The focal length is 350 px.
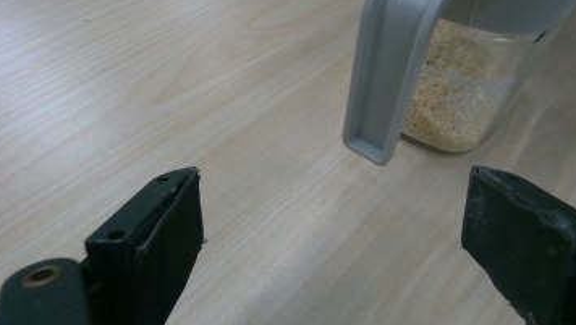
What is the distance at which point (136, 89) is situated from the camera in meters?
0.210

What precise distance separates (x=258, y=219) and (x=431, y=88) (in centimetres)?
9.3

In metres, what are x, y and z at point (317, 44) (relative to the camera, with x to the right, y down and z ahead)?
(0.020, -0.078, 0.231)

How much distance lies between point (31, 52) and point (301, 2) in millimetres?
188

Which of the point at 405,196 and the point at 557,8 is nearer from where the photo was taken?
the point at 557,8

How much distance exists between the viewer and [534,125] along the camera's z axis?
177 mm

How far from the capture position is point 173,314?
0.431 ft

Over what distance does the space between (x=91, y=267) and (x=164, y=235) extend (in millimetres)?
14

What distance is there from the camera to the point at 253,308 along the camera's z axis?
0.131 metres

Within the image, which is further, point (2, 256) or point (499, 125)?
point (499, 125)

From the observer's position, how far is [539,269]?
6.8cm

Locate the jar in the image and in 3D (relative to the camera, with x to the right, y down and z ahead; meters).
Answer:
(468, 86), at (0.072, -0.030, 0.135)

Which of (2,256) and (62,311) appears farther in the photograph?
(2,256)

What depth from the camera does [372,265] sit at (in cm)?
13.8

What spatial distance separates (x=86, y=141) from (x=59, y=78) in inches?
2.50

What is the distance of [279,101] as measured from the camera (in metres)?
0.199

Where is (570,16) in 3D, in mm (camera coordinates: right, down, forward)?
(201, -104, 237)

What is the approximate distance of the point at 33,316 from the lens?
0.181 ft
